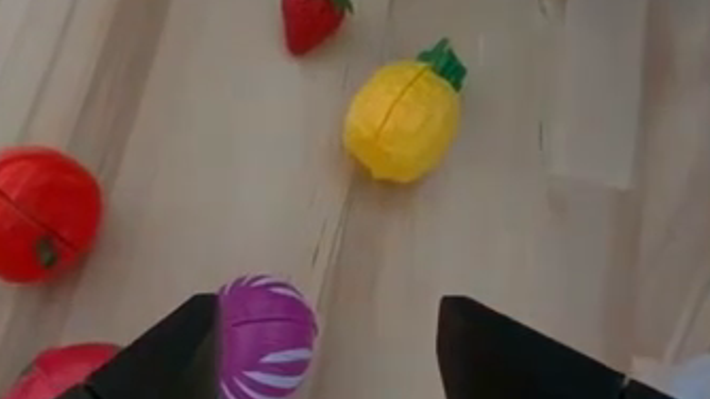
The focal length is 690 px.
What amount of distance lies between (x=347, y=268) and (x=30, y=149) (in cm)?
14.9

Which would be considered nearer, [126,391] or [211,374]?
[126,391]

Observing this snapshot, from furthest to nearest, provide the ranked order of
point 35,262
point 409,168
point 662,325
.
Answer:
point 662,325 > point 409,168 > point 35,262

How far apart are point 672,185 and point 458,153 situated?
10.7cm

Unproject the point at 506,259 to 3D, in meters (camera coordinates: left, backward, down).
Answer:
(-0.070, -0.334, 0.029)

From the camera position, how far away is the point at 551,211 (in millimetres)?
345

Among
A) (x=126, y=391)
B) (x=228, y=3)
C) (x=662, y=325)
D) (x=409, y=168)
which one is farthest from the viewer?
(x=228, y=3)

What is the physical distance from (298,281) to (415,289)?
0.054 metres

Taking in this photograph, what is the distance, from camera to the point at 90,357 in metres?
0.255

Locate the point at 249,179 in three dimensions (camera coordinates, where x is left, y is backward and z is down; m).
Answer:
(0.052, -0.329, -0.010)

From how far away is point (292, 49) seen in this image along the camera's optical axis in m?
0.351

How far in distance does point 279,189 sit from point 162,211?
5.7 centimetres

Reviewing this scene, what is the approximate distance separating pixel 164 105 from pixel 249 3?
0.073 metres

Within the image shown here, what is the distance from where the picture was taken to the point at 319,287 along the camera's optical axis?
317 millimetres

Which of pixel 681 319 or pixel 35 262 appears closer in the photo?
pixel 35 262

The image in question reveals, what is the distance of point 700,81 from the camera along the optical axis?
0.382 m

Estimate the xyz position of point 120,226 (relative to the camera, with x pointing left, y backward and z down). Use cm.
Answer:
(11.1, -31.3, 1.3)

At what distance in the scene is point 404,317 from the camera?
318 millimetres

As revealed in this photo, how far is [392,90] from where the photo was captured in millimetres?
308

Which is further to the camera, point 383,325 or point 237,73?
point 237,73

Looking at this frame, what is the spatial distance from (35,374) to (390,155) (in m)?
0.171

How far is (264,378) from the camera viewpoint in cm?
25.7

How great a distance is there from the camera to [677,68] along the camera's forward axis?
382 millimetres
